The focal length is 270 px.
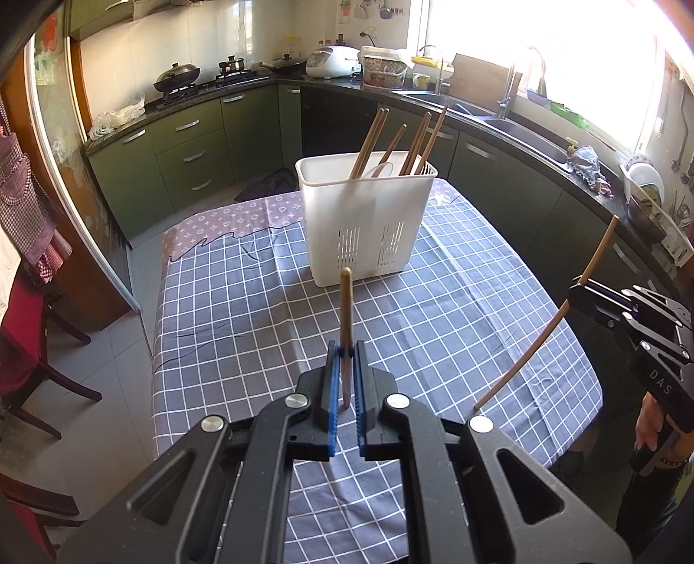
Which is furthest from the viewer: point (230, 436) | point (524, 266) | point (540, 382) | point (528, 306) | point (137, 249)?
point (137, 249)

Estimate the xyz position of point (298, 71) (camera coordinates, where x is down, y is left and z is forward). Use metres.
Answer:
(-1.497, 0.326, 1.416)

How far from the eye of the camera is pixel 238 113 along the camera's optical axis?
1347 millimetres

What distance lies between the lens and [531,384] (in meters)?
0.266

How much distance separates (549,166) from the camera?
22.26 inches

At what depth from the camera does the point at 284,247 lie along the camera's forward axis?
40.3 cm

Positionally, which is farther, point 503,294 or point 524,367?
point 503,294

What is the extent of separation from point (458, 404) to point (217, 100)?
1.786m

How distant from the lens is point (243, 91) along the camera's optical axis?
1.255 metres

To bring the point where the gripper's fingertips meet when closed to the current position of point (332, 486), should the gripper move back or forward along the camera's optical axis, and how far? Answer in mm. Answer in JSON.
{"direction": "forward", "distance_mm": 72}

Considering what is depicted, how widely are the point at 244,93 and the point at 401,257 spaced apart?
1637mm

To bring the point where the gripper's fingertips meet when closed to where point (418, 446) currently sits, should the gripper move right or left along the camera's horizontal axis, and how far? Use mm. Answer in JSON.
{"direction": "right", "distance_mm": 20}

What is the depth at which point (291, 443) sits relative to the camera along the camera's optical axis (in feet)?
0.221

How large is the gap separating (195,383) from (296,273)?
0.659ft

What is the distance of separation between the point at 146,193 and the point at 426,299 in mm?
1730

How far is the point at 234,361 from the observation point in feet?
0.929

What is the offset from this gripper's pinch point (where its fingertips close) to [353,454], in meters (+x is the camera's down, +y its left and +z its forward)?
(0.133, -0.009, 0.095)

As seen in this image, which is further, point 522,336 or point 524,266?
point 524,266

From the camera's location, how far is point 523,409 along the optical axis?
246 mm

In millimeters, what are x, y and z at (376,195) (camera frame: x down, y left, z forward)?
(-89, -32, 256)

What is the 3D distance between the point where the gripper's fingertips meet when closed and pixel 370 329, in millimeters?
191

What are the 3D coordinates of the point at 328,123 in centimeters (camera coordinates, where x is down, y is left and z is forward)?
(-86.8, 8.9, 125.4)

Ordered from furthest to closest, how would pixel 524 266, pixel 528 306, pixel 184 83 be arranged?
1. pixel 184 83
2. pixel 524 266
3. pixel 528 306

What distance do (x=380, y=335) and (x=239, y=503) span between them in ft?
0.925

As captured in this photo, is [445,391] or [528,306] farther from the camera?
[528,306]

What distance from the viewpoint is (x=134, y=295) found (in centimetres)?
113.4

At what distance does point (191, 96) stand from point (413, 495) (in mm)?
1878
